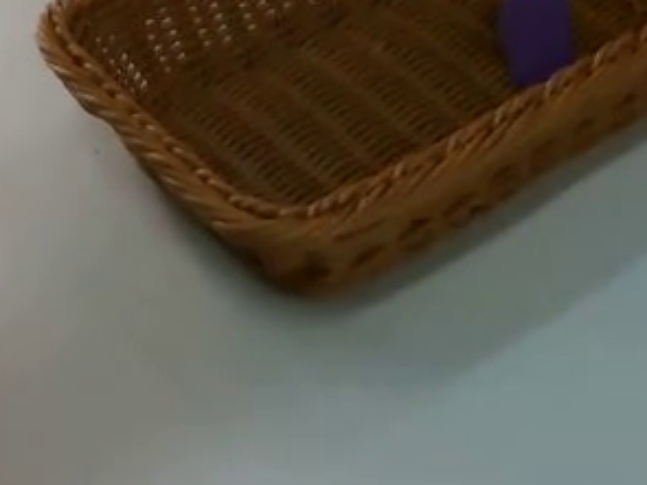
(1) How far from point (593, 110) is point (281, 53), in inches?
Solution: 7 in
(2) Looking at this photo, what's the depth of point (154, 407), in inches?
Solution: 20 in
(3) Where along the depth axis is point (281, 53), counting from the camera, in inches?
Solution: 26 in
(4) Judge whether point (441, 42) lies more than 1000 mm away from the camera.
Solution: no
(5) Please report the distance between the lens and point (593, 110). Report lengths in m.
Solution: 0.56 m
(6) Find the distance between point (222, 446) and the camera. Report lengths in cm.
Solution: 50 cm
